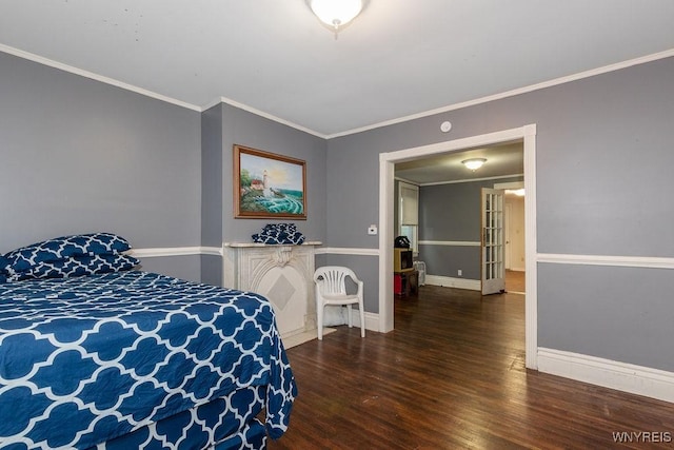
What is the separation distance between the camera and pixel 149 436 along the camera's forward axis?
1209mm

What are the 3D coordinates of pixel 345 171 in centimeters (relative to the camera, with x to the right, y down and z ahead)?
(12, -70, 425)

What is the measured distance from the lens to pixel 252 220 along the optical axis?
11.3ft

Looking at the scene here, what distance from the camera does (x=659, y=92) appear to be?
7.95ft

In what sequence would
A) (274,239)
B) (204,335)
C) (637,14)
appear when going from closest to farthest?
(204,335), (637,14), (274,239)

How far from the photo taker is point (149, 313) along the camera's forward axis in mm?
1274

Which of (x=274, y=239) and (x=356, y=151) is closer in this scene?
(x=274, y=239)

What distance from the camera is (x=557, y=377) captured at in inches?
105

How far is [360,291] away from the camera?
3.72 meters

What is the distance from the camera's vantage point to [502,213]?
22.0 ft

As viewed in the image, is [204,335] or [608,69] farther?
[608,69]

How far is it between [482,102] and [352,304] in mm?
2581

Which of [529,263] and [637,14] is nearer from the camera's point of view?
[637,14]

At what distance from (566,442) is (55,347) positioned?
2.48 m

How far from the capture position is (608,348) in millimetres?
2559

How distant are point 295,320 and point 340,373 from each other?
116cm

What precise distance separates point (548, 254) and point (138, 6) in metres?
3.49

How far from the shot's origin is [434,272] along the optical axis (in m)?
7.48

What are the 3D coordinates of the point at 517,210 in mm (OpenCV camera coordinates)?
(5793, -473, 10453)

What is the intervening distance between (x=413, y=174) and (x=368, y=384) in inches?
195

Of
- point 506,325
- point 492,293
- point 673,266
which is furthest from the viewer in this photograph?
point 492,293

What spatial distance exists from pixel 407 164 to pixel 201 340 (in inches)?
187

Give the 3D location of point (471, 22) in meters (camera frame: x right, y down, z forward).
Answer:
(0.84, -1.27, 2.05)
